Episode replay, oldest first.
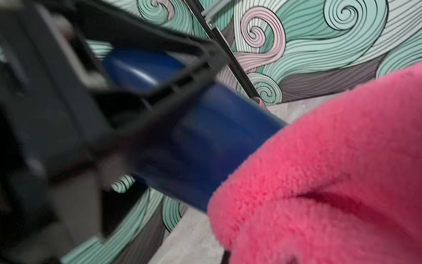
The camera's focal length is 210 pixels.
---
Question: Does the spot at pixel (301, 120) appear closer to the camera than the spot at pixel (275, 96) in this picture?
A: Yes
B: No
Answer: A

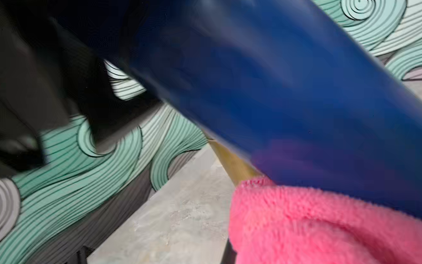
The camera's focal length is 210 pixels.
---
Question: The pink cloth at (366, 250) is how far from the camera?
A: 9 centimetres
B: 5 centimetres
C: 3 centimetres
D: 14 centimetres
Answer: B

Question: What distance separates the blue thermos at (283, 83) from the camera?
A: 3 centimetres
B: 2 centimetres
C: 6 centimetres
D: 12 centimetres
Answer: C

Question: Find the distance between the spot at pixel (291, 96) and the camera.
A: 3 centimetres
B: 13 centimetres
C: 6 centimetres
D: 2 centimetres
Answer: C

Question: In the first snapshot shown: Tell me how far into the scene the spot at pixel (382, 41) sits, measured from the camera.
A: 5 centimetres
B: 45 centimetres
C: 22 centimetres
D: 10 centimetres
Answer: B

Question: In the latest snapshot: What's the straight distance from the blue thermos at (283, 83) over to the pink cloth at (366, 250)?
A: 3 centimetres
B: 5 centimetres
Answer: B

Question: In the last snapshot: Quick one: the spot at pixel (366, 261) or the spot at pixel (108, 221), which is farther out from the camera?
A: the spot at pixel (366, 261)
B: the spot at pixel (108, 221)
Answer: B

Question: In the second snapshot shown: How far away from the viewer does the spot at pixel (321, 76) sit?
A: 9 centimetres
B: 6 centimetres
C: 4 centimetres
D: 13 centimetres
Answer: B

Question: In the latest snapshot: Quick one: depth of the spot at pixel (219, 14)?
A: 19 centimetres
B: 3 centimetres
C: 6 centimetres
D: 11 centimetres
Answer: C

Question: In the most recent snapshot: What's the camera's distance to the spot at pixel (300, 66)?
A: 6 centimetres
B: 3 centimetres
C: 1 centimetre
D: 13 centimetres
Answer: A

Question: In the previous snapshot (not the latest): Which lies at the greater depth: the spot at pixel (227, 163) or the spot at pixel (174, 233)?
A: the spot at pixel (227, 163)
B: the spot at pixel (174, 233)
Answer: B

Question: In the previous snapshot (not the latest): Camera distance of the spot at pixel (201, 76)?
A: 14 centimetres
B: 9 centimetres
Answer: B

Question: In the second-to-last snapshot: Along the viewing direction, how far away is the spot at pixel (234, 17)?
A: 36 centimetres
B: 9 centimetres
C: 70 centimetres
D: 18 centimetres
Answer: C

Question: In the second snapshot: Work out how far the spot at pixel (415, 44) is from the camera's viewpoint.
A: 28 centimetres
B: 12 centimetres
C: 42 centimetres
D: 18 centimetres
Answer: C

